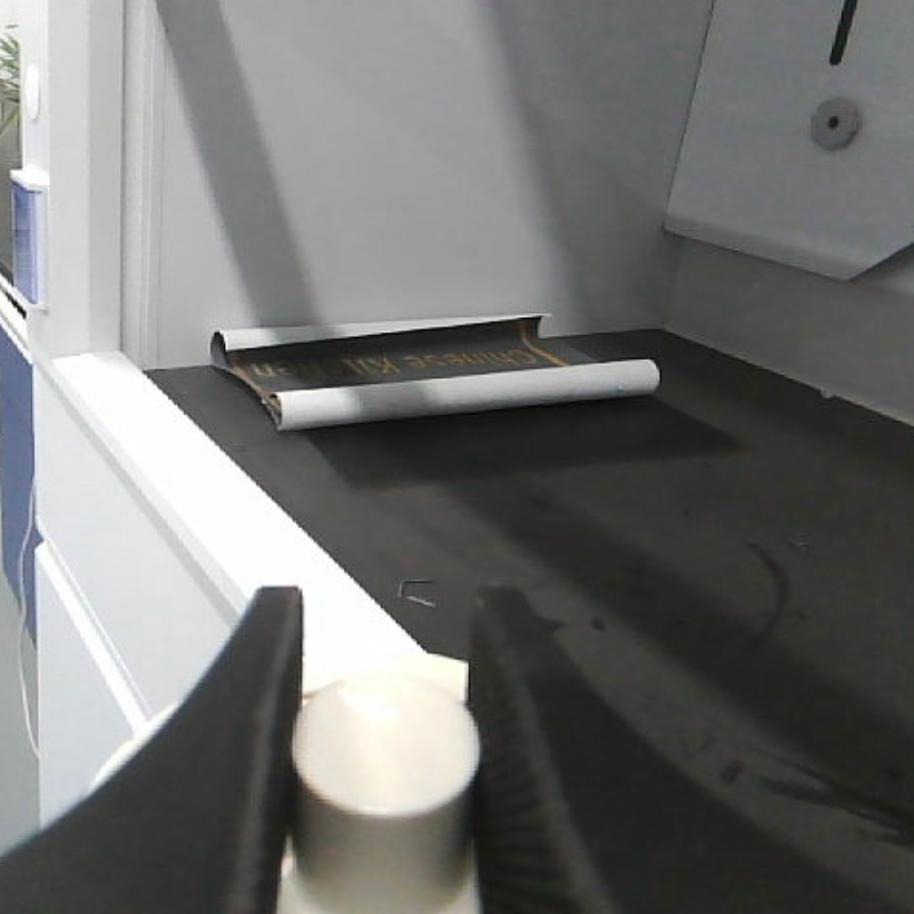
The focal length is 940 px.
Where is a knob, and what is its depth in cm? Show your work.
Pixel: (387, 771)
Edges: (299, 791), (469, 791)
Size in pixels = 469 − 299 = 170 px
True size ≈ 1.9 cm
Depth = focal length × true size ÷ size in pixels = 940 × 1.9 ÷ 170 = 10.5 cm
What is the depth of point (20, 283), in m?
0.88
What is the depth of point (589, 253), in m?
1.15
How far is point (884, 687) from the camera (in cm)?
55.4
